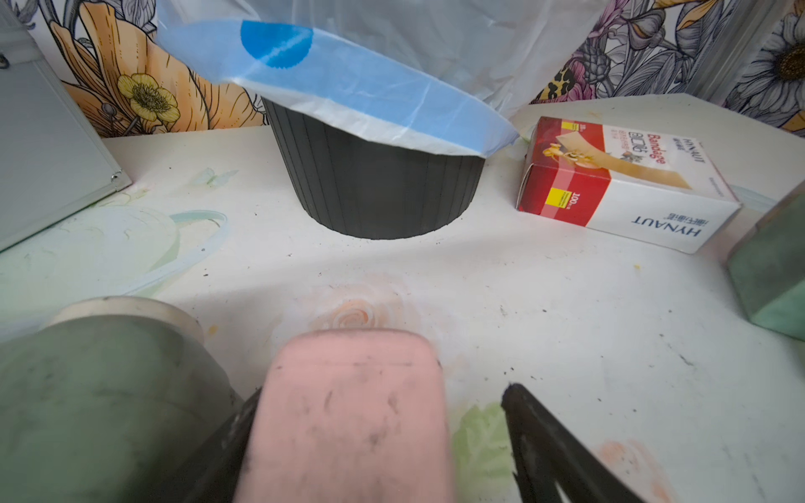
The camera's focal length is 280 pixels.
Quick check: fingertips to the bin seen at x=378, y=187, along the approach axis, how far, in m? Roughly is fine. Still 0.13 metres.
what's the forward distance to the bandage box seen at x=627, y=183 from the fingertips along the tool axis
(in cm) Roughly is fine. 14 centimetres or so.
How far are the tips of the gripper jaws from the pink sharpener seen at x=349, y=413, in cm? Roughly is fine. Looks like 3 centimetres.
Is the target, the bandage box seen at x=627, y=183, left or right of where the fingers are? Pretty sure it's right.
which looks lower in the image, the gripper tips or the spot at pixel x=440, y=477 In the image, the spot at pixel x=440, y=477 appears lower than the gripper tips.
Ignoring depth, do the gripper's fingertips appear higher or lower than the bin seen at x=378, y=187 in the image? In the image, the gripper's fingertips appear lower than the bin seen at x=378, y=187.
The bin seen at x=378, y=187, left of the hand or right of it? Left, no doubt.
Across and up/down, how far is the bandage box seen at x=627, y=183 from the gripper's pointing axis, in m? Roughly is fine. Move the gripper 0.17 metres to the right and 0.03 metres up.
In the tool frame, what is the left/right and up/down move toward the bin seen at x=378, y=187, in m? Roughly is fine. Aligning the claw with the bin seen at x=378, y=187 in the tool frame takes 0.01 metres to the left and 0.03 metres up.
